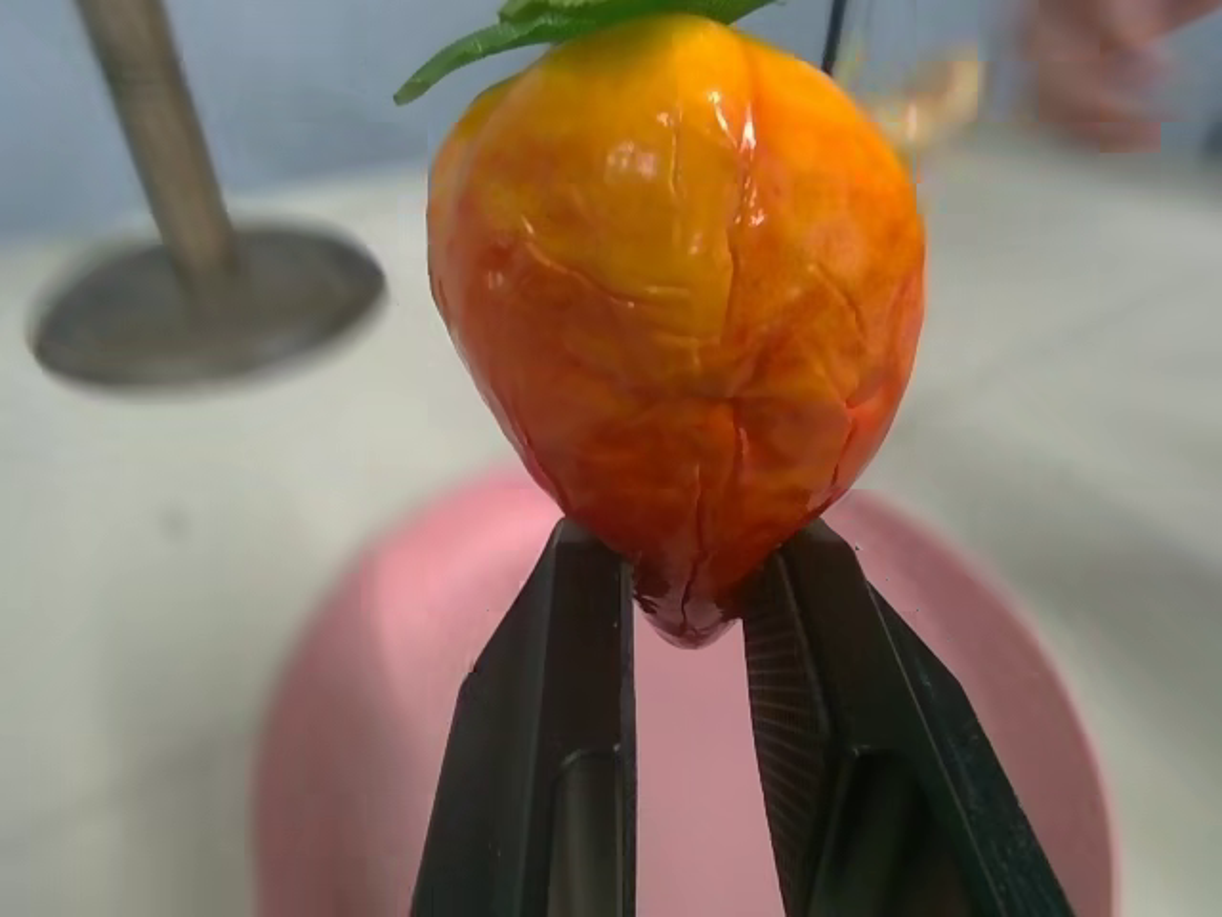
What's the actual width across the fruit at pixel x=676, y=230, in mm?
Around 44 millimeters.

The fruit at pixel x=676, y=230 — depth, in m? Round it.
Around 0.06 meters.

